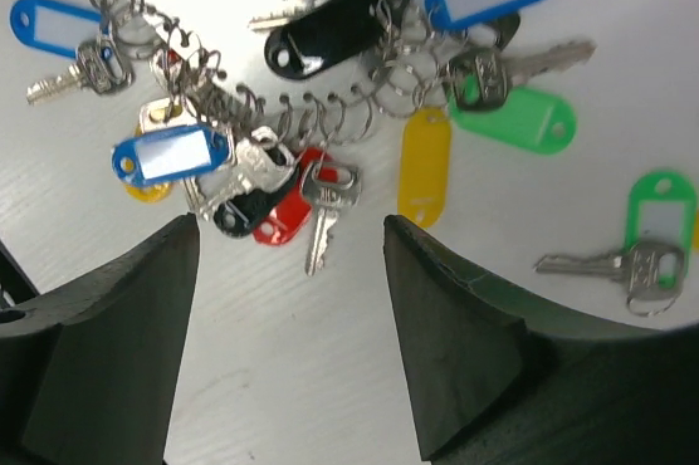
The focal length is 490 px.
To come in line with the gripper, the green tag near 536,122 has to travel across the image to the left.
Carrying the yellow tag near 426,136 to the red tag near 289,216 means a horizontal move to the left in the frame.
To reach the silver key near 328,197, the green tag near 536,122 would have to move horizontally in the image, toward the left.
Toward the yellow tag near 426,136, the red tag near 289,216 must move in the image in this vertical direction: up.
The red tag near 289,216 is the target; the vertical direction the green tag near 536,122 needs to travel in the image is down.
